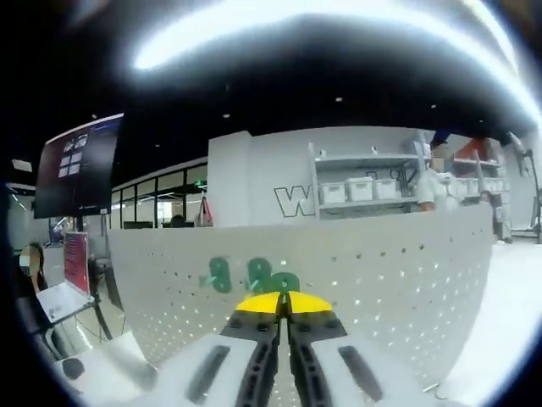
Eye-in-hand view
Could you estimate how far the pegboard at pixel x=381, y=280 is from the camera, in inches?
6.2 inches
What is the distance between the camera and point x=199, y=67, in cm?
137.6 centimeters
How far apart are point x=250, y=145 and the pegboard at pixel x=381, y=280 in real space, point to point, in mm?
3031 millimeters
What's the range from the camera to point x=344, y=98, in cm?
208.4 centimeters
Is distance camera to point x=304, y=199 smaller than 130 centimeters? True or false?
false
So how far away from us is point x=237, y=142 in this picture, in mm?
2762 millimeters
